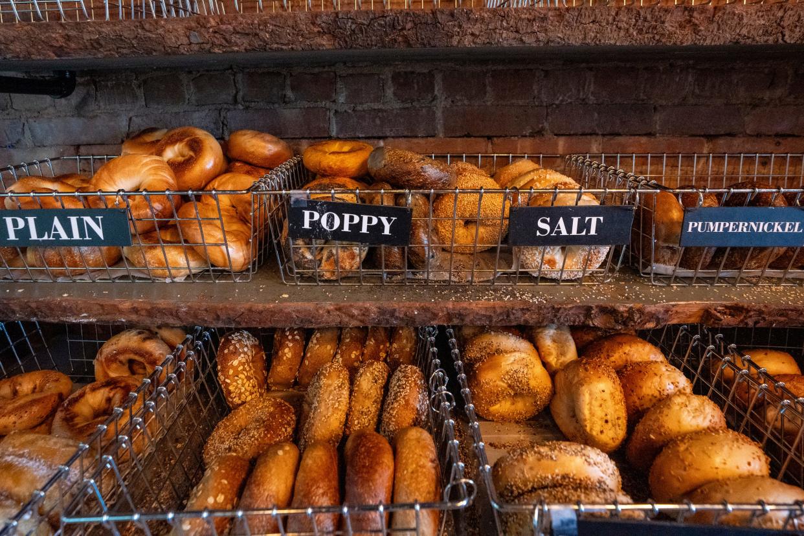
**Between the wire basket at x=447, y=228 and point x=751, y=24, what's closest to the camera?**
point x=751, y=24

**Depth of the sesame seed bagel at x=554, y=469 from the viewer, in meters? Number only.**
0.479

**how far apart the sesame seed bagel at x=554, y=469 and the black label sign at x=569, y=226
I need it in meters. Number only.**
0.226

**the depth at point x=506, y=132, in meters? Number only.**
0.847

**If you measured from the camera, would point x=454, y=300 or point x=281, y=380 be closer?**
point x=454, y=300

